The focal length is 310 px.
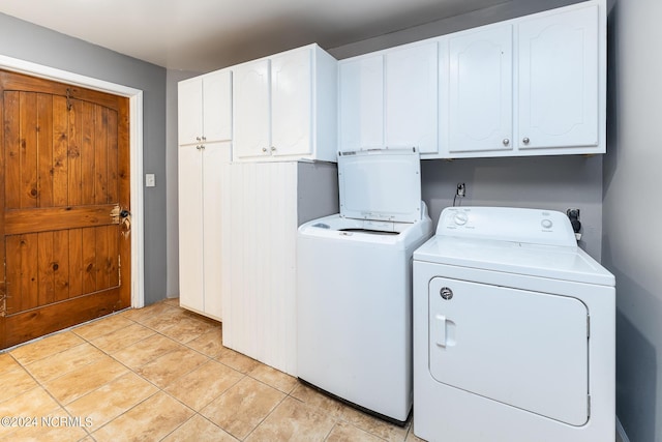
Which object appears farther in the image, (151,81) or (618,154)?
(151,81)

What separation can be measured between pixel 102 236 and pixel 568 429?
3.41m

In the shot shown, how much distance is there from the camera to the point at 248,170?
6.68ft

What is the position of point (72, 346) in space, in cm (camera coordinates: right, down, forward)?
(-189, 92, 226)

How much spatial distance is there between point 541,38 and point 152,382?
288 cm

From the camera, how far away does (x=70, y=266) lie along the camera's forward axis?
2.55m

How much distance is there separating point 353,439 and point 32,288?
260 centimetres

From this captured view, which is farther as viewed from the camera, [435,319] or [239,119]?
[239,119]

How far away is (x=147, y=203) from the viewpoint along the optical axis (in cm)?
297

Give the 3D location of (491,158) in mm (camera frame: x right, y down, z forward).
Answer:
(1051, -406, 2010)

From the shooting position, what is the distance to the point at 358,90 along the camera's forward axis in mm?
2092

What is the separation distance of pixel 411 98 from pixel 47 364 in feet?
9.56

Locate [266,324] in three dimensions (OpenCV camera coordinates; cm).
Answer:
(-43, 69, 204)

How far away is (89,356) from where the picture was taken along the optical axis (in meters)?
2.12

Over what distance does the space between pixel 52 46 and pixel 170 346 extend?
2412 mm

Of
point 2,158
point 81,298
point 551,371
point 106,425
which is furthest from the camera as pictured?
point 81,298

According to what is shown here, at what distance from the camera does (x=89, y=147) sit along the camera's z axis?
8.53ft

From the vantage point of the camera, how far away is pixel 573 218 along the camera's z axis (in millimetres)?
1784

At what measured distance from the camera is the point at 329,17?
2115 millimetres

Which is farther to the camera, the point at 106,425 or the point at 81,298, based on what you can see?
the point at 81,298

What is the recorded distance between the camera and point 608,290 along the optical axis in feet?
3.56

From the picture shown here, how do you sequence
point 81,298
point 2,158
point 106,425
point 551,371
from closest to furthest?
point 551,371, point 106,425, point 2,158, point 81,298

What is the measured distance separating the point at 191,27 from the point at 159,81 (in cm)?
101
